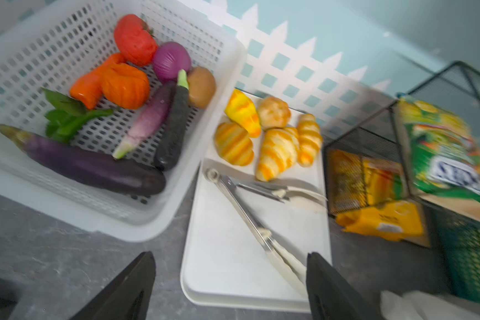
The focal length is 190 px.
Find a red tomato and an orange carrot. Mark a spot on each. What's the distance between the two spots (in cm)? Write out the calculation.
Red tomato: pixel (136, 43), depth ~ 31.8 cm
Orange carrot: pixel (86, 89), depth ~ 29.0 cm
Gap in the image plane ~ 10.5 cm
Depth gap = 31.8 - 29.0 = 2.8 cm
Straight-line distance = sqrt(gap in the image plane**2 + depth gap**2) = sqrt(10.5**2 + 2.8**2) = 10.9 cm
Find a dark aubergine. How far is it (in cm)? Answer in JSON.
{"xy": [123, 176], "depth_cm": 24.6}
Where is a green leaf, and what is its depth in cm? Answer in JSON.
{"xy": [73, 106], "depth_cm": 27.7}
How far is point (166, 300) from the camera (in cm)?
25.8
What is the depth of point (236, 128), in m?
0.342
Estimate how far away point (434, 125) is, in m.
0.260
